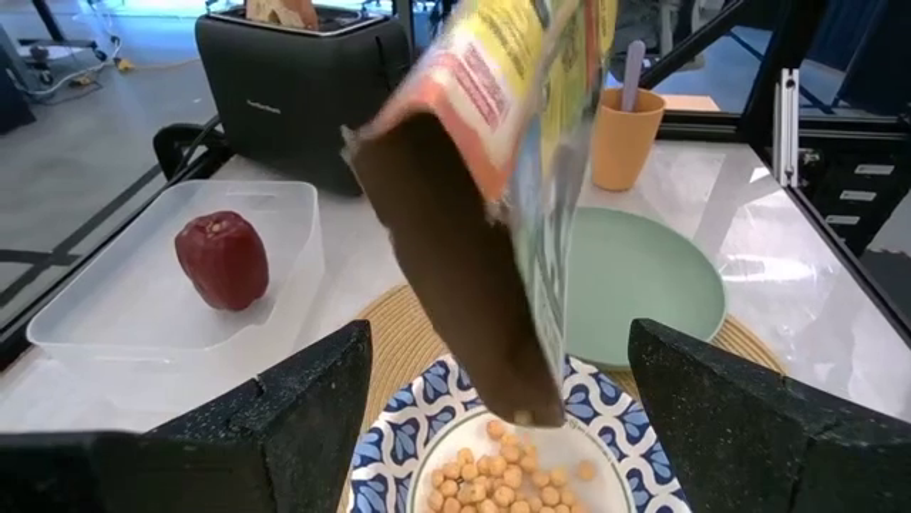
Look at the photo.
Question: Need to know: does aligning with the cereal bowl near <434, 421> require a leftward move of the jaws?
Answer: yes

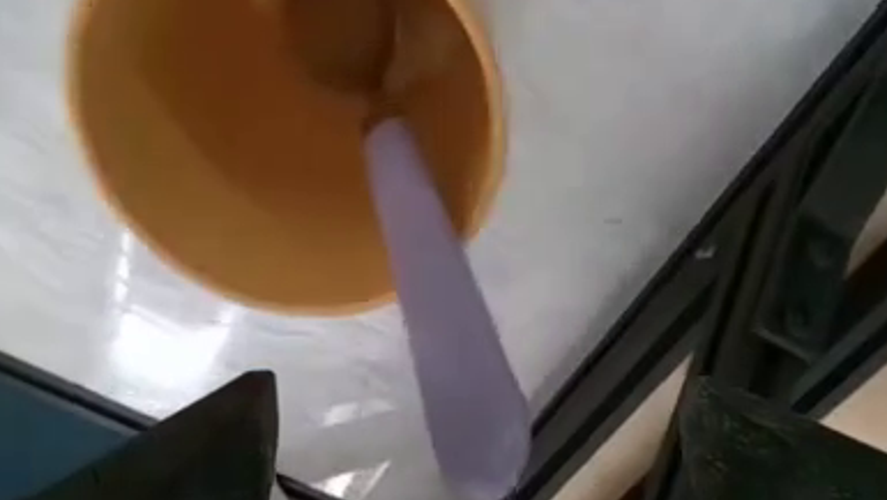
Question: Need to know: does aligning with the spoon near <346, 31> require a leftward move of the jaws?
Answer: yes

